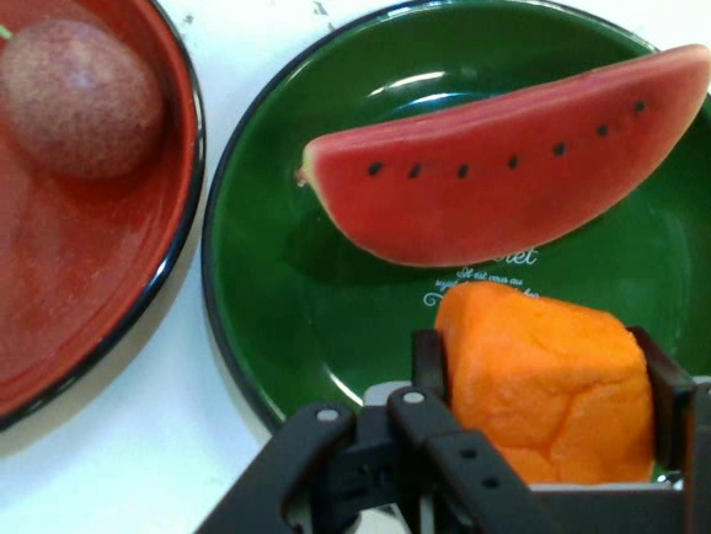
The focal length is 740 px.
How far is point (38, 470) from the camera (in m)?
0.293
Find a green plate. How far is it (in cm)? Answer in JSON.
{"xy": [315, 318], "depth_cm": 31.0}
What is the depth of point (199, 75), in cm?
35.2
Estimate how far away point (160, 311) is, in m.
0.314
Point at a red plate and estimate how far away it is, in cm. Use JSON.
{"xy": [89, 250], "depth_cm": 32.0}
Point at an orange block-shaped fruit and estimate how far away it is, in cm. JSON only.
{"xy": [548, 374], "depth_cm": 15.1}
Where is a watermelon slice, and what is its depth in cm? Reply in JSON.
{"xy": [490, 177], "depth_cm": 27.1}
